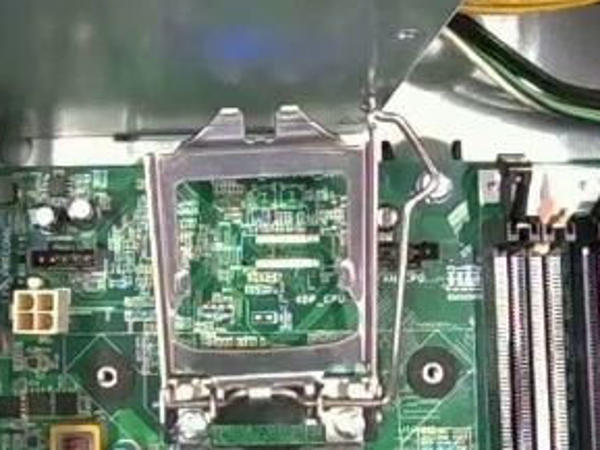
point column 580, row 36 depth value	8.4 inches
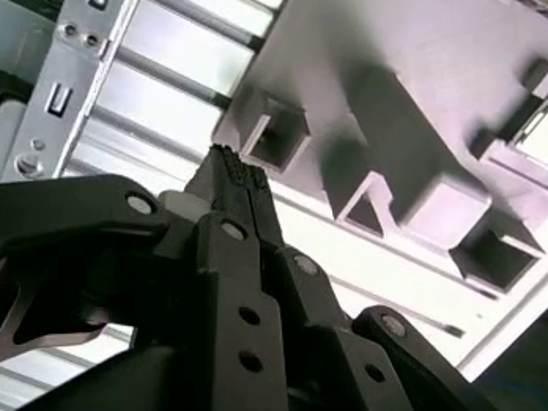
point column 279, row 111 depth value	14.4 inches
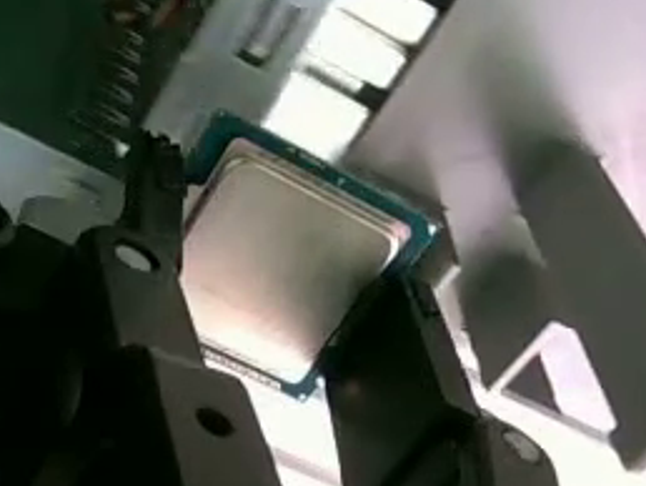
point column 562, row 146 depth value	14.1 inches
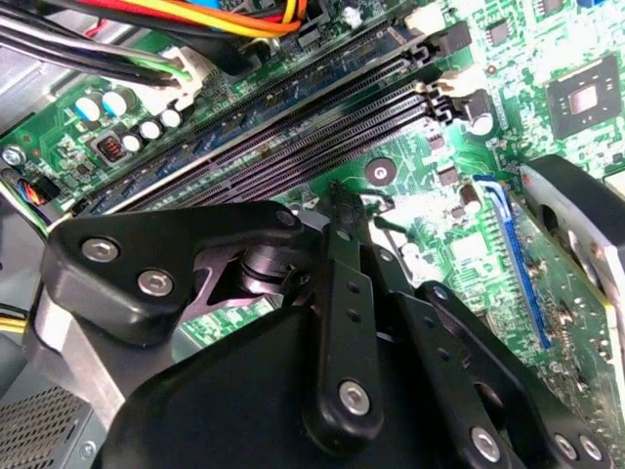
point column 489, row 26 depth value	4.7 inches
